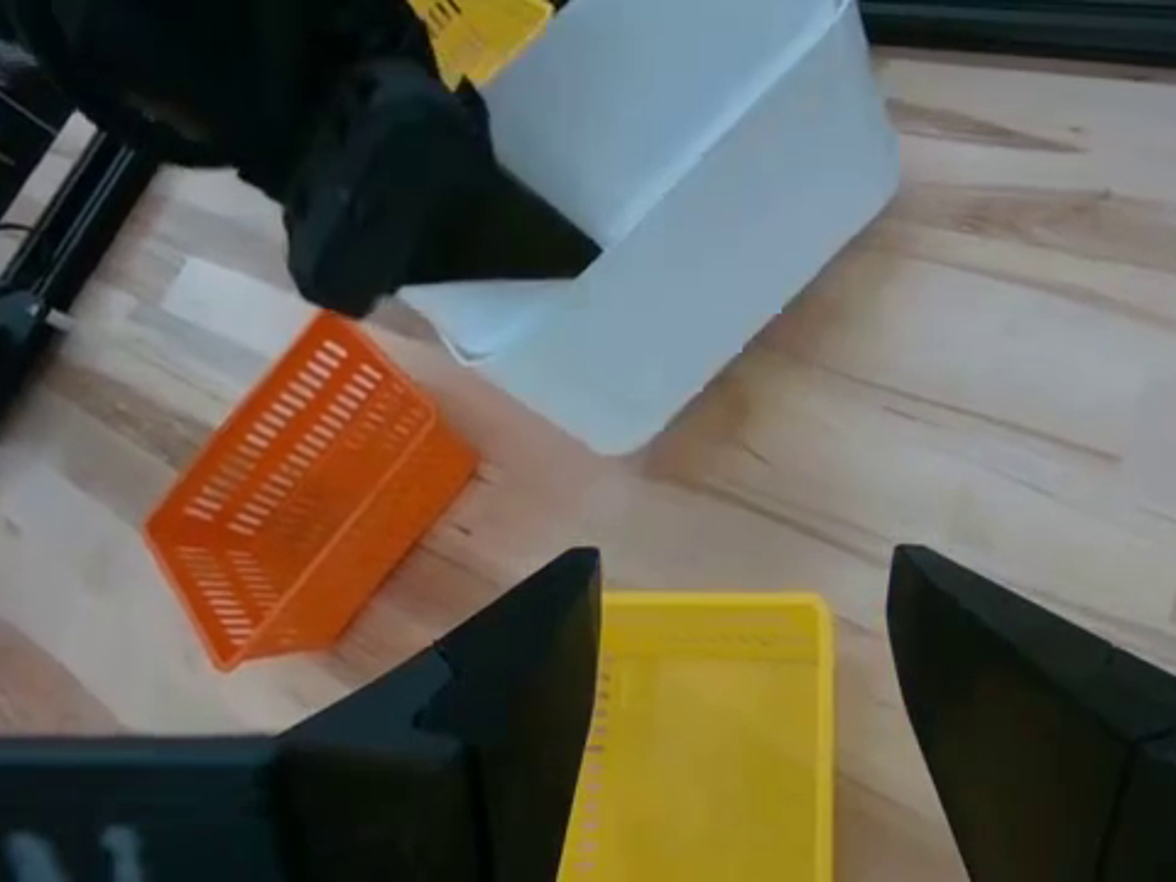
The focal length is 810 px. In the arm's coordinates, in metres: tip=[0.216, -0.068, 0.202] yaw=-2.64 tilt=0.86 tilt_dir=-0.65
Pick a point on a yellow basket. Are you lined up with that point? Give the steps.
Yellow basket: pixel (701, 733)
Where the gripper would land if it went straight down: (959, 713)
Gap right in the image ≈ -0.099 m
Gap up in the image ≈ -0.004 m
Image right, in the arm's axes = (cos(yaw), sin(yaw)) = (cos(-2.64), sin(-2.64)) = (-0.877, -0.481)
Image up, in the arm's axes = (-sin(yaw), cos(yaw)) = (0.481, -0.877)
Move = gap right * image right + gap up * image up = -0.099 * (-0.877, -0.481) + (-0.004) * (0.481, -0.877) = (0.085, 0.051) m
Target = tip + move = (0.216, -0.068) + (0.085, 0.051) = (0.301, -0.017) m
Length of the move = sqrt(0.085^2 + 0.051^2) = 0.099 m
Lined up (within 0.02 m)? 0.099 >= 0.02, so no
